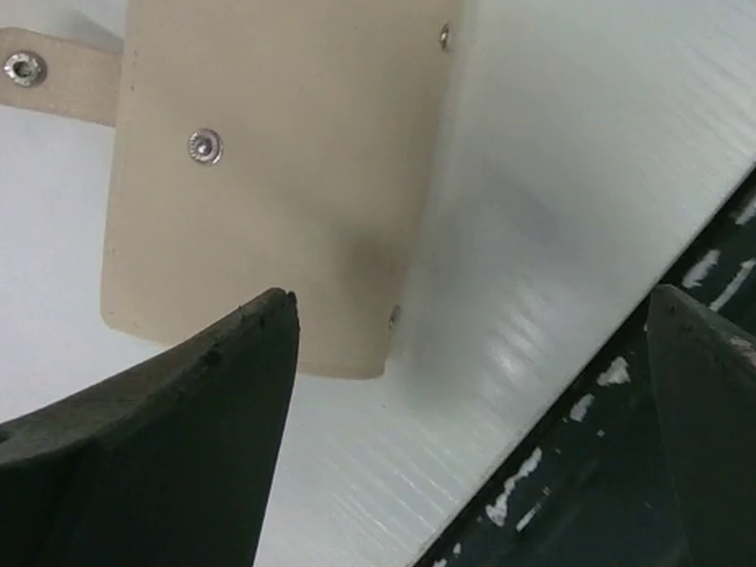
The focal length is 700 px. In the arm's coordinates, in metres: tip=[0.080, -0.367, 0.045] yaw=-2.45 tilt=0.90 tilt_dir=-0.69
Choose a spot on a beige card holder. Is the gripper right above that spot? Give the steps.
Beige card holder: pixel (269, 96)
Where the gripper would land: (502, 287)
Gap right in the picture: about -0.054 m
Gap up in the picture: about 0.048 m
Picture right, in the arm's axes = (cos(yaw), sin(yaw)) = (cos(-2.45), sin(-2.45)) = (-0.770, -0.638)
Picture up, in the arm's axes = (-sin(yaw), cos(yaw)) = (0.638, -0.770)
Move = gap right * picture right + gap up * picture up = -0.054 * (-0.770, -0.638) + 0.048 * (0.638, -0.770) = (0.072, -0.003) m
Target = tip + move = (0.080, -0.367) + (0.072, -0.003) = (0.152, -0.370) m
Distance to move = sqrt(0.072^2 + (-0.003)^2) = 0.072 m
Lined up (within 0.02 m)? 0.072 >= 0.02, so no
